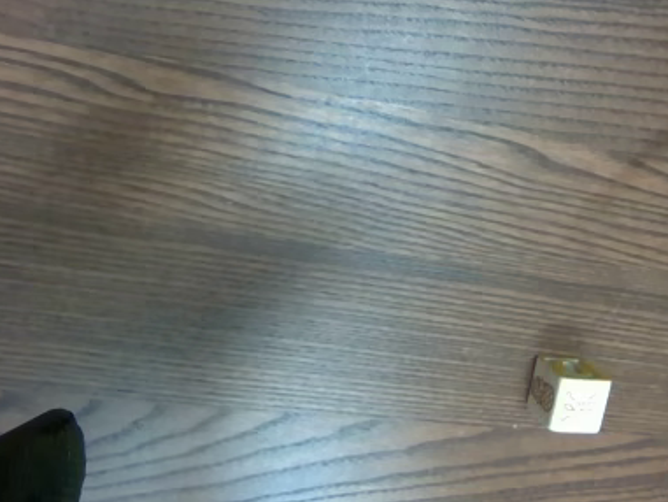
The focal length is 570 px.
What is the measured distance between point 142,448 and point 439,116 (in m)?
0.222

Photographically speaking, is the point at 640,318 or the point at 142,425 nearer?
the point at 142,425

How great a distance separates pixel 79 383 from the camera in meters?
0.282

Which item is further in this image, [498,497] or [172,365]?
[498,497]

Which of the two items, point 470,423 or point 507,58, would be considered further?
point 470,423

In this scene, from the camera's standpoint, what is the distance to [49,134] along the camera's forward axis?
25.5 centimetres

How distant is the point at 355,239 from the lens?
28.4cm

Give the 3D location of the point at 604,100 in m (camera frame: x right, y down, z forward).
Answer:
(0.141, -0.078, 0.285)

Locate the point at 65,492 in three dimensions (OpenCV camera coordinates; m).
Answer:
(-0.040, 0.036, 0.088)

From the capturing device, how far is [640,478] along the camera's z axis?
13.54 inches

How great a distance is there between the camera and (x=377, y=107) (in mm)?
271

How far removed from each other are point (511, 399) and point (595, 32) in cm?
20.1

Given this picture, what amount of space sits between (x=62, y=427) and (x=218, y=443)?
0.225m

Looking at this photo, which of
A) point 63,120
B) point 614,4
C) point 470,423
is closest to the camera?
point 63,120

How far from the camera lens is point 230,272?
28.0 cm

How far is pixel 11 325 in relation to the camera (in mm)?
271

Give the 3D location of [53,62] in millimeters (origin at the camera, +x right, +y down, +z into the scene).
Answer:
(-119, -80, 249)

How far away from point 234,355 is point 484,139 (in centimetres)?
16.6

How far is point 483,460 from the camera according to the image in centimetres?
32.4

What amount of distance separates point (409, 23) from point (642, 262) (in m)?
0.185

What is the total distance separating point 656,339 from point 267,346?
8.88 inches

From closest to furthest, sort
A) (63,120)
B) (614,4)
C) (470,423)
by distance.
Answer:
(63,120), (614,4), (470,423)

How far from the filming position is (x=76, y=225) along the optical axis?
10.43 inches
